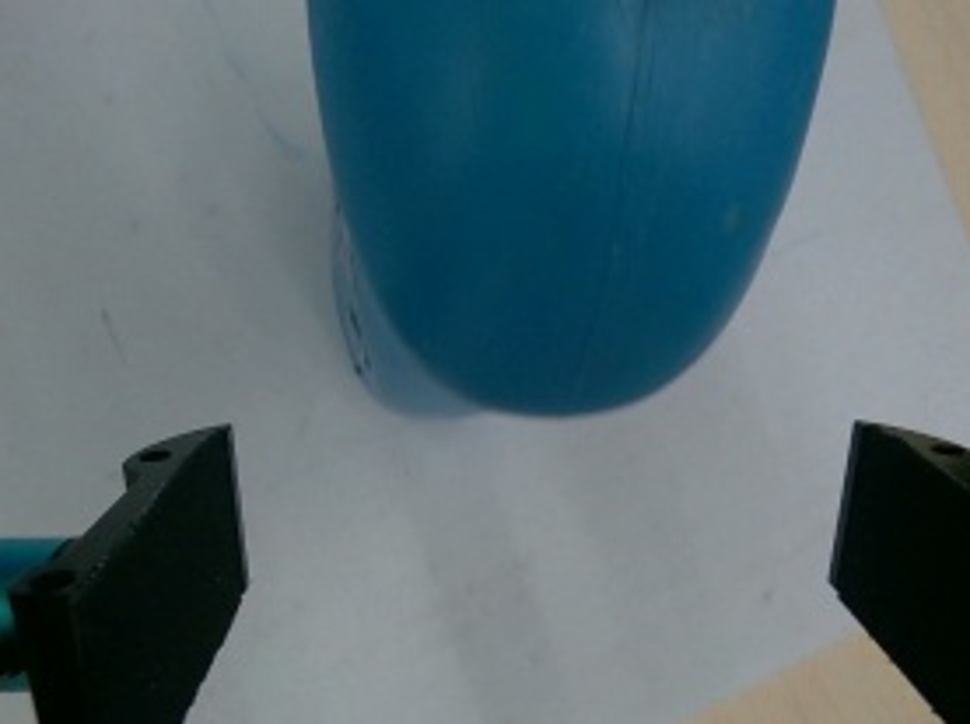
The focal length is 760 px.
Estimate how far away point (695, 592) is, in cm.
24.5
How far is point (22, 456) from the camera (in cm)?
21.3
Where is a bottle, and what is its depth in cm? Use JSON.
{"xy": [565, 134], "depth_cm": 6.4}
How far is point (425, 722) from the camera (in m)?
0.231
